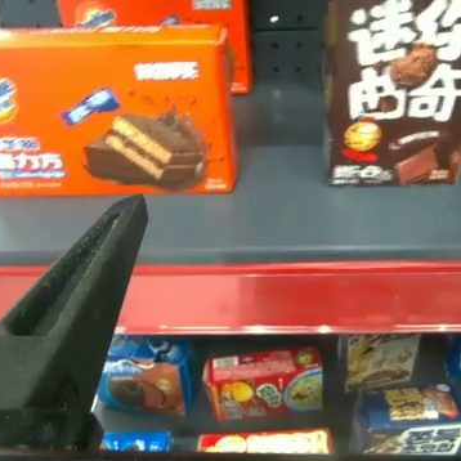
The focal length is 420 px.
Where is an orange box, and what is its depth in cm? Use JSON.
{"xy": [86, 110], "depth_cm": 25.2}
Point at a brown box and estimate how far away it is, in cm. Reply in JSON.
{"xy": [410, 49], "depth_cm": 23.8}
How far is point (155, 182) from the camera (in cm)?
28.4
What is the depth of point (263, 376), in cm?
55.5
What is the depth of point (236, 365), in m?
0.57
